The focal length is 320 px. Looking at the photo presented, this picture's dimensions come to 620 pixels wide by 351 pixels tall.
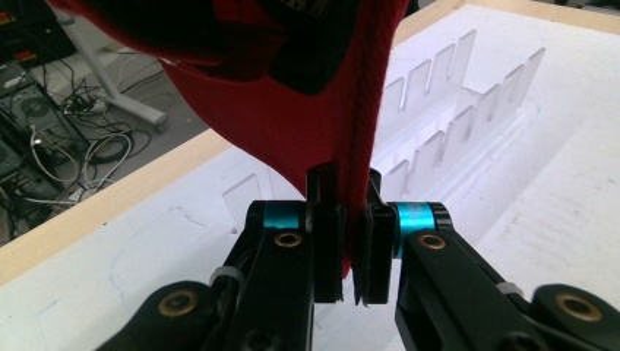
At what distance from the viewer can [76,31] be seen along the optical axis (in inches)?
52.90

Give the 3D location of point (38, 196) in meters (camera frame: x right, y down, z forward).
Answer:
(-1.005, 0.083, 1.169)

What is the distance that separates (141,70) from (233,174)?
1.910 meters

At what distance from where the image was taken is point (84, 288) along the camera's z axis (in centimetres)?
23.8

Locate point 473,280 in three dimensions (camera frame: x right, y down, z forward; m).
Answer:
(0.031, 0.020, 0.060)

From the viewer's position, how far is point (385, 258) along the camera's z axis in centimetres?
8.5

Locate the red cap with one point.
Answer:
[293, 94]

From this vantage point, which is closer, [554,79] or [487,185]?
[487,185]

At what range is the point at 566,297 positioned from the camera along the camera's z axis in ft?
0.183

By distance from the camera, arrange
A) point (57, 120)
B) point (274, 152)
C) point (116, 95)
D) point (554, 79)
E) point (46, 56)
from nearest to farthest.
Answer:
point (274, 152) → point (554, 79) → point (57, 120) → point (116, 95) → point (46, 56)

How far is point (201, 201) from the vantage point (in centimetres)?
28.6

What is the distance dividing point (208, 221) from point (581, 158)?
0.326m

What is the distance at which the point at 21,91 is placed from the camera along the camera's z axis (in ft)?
3.850

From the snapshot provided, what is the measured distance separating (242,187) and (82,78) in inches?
85.75

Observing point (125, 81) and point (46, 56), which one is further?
point (46, 56)

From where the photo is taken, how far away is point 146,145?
53.82 inches

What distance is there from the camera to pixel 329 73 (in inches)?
3.17

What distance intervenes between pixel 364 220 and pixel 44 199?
1.478 metres
